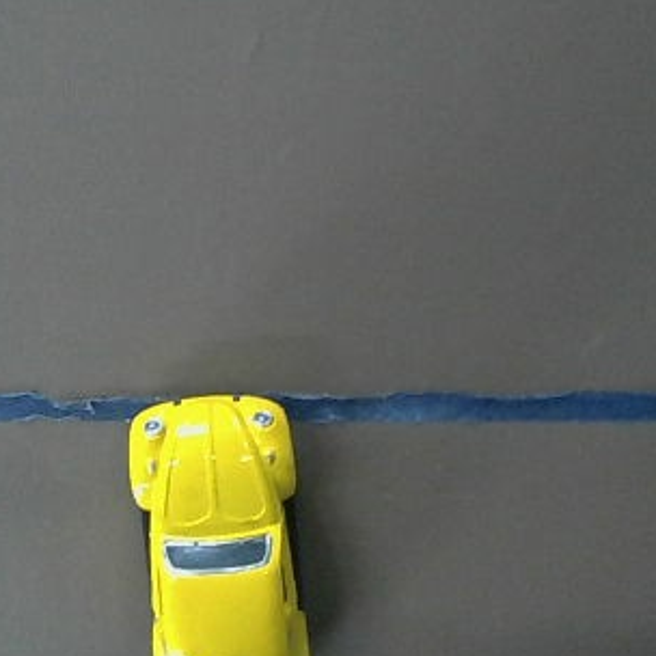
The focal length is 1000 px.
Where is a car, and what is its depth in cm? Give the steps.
Location: (212, 469)
Edges: (149, 574), (295, 558)
Span in the image = √((295 - 149)² + (574 - 558)²) = 147 px
Physical span ≈ 4.1 cm
Distance from the camera = focal length · physical span / span in the image = 1000 · 4.1 / 147 = 27.9 cm
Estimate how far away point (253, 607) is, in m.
0.271
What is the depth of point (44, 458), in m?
0.307
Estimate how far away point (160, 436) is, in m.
0.285
